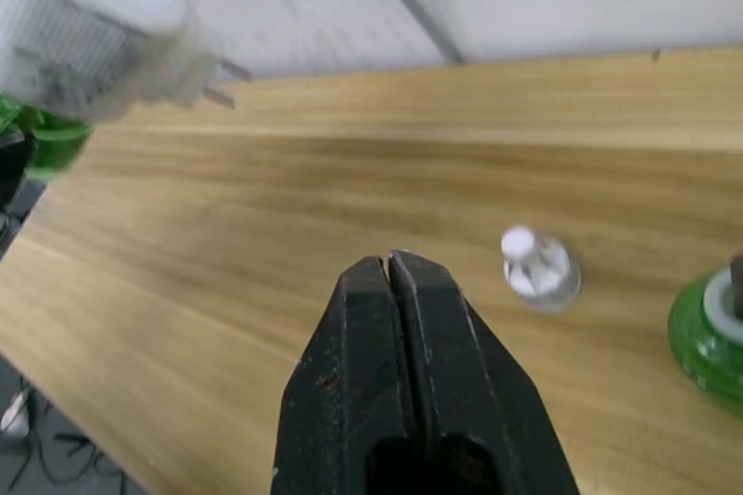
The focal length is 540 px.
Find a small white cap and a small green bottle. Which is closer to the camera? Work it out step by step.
Small white cap: at (520, 240), depth ≈ 20.7 cm
Small green bottle: at (723, 322), depth ≈ 16.8 cm
Comparison: 16.8 < 20.7
Closer: small green bottle
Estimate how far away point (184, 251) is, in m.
0.43
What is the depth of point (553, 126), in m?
0.29
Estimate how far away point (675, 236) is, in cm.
23.3
